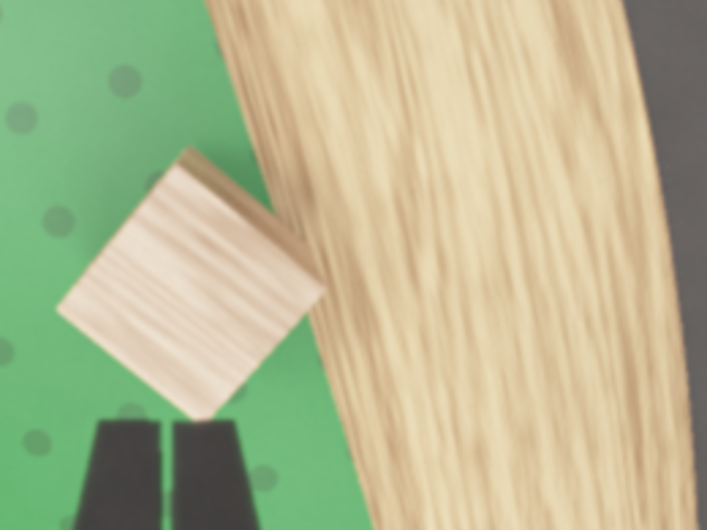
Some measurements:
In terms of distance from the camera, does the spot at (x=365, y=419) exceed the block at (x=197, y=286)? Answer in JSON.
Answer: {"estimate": true}
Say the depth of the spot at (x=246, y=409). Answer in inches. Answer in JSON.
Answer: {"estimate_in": 9.1}
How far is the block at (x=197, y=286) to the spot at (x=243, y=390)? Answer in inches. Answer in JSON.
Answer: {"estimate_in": 2.2}
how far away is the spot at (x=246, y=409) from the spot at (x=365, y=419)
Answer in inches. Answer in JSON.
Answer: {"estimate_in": 1.3}
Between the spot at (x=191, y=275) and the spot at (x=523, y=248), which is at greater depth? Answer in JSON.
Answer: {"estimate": "spot at (x=523, y=248)"}
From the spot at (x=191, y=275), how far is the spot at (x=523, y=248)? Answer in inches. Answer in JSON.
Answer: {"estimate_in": 3.7}
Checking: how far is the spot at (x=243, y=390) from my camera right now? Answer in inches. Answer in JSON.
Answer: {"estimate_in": 9.0}
